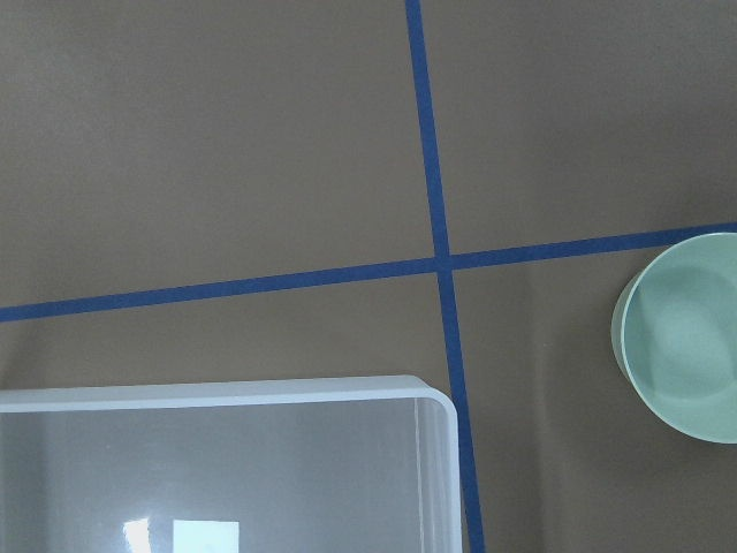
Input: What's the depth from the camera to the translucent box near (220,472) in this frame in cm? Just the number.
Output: 35.9
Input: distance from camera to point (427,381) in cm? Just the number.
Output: 35.4
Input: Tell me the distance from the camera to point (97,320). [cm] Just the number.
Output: 36.6
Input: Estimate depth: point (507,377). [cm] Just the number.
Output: 35.2
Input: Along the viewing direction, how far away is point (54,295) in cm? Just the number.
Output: 36.8
